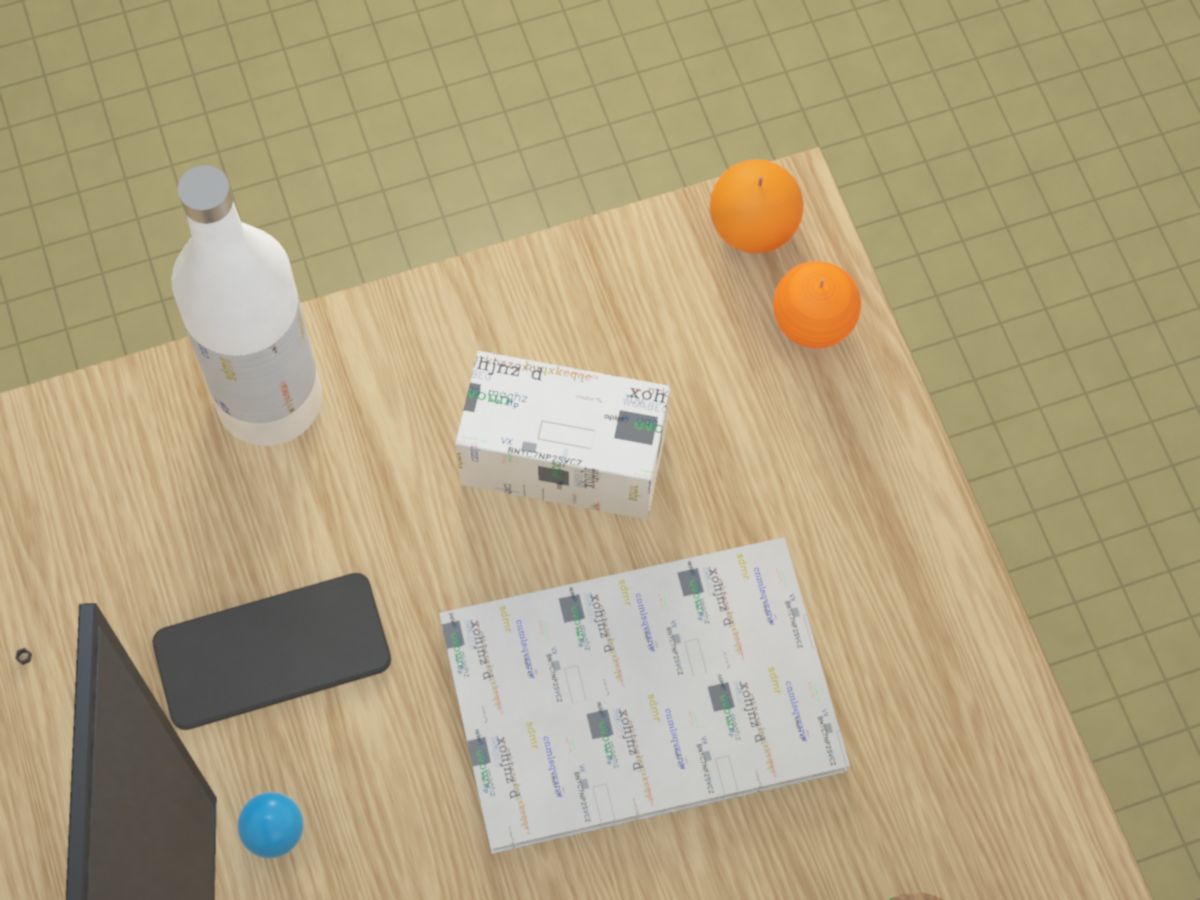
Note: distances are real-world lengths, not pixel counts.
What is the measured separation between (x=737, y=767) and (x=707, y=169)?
1163 mm

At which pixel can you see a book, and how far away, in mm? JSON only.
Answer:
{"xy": [641, 694], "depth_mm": 1477}

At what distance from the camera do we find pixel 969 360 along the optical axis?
2.405m

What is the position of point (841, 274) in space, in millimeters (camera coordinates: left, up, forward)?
(-171, 124, 1559)

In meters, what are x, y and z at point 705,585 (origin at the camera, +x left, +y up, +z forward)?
(-0.072, -0.093, 1.508)

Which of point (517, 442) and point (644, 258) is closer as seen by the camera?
point (517, 442)

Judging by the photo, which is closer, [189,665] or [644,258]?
[189,665]

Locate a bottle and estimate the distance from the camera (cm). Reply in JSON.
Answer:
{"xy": [243, 317], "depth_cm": 138.4}

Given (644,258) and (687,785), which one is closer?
(687,785)

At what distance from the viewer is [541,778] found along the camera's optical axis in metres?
1.455

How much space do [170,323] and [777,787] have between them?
1.171 meters

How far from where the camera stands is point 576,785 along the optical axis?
1453 mm

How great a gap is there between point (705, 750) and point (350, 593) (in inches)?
10.45

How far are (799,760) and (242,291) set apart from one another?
47.6 cm

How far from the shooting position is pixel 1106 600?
2300mm

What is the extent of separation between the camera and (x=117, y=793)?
3.455 feet

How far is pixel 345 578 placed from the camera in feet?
4.968

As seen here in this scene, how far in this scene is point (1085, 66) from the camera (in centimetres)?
255.2

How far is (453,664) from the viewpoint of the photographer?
4.869 feet
